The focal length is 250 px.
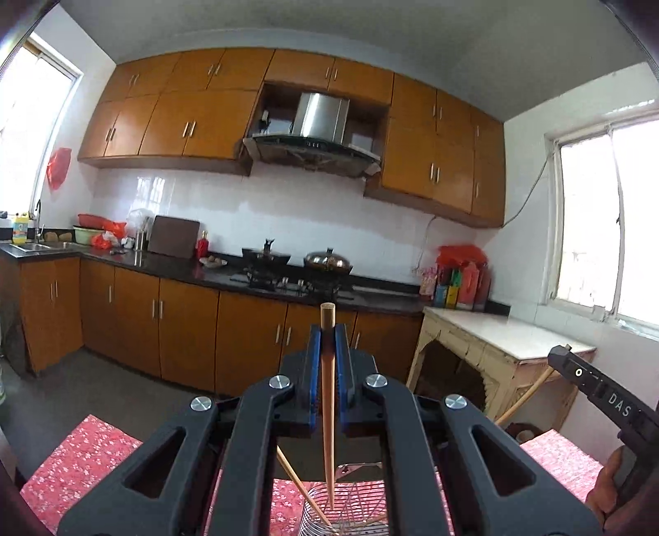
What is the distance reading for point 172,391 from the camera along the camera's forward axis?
46.59 inches

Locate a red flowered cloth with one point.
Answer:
[82,462]

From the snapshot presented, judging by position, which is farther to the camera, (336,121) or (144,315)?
(336,121)

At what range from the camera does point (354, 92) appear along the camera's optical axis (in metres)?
1.406

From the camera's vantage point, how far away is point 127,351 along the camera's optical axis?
1.170m

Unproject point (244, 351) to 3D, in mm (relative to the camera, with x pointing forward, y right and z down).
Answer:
(1269, -458, 449)

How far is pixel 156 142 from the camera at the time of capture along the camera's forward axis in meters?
1.260

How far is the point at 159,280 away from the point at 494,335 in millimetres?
1652

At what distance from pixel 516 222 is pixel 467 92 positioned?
45.54 inches

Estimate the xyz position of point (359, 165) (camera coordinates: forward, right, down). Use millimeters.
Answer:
(1501, 191, -646)

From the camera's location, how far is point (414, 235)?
6.289 ft

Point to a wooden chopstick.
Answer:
(328, 404)

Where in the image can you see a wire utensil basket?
[354,511]

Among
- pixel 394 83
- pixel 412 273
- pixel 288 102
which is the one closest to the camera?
pixel 394 83

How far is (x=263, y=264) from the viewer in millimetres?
1429

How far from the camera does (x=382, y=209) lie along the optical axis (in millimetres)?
1864

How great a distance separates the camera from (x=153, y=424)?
0.841m

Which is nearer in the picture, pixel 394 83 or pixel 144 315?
pixel 144 315

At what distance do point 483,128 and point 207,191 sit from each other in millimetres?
2240

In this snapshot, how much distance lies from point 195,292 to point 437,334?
1264 millimetres
